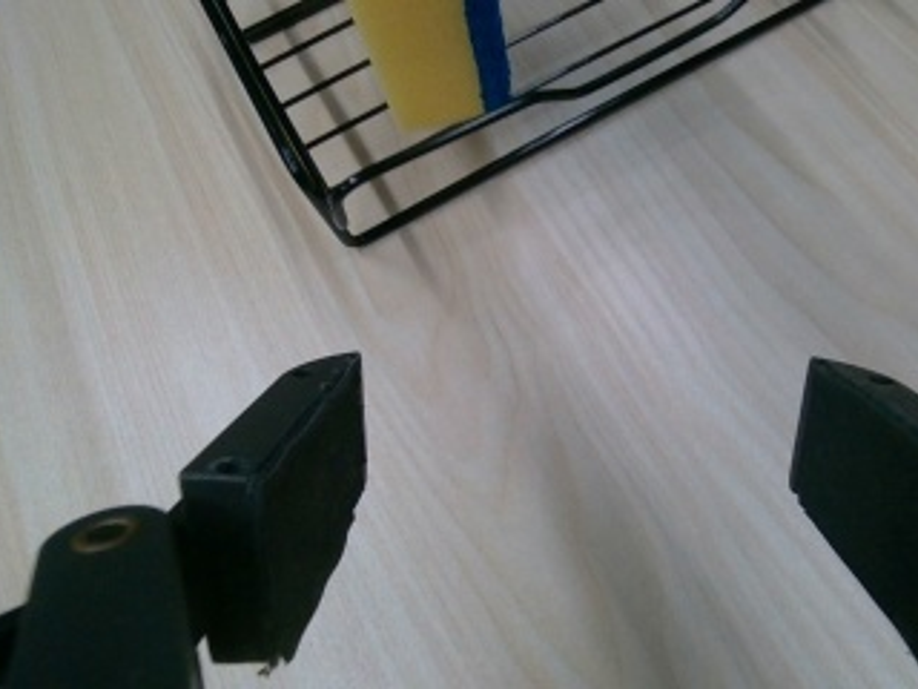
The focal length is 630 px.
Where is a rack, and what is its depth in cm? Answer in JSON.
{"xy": [598, 50], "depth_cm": 22.7}
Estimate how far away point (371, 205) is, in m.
0.214
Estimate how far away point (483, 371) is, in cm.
19.1
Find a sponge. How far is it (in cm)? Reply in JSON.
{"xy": [437, 44], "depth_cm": 14.9}
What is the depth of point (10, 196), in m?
0.230
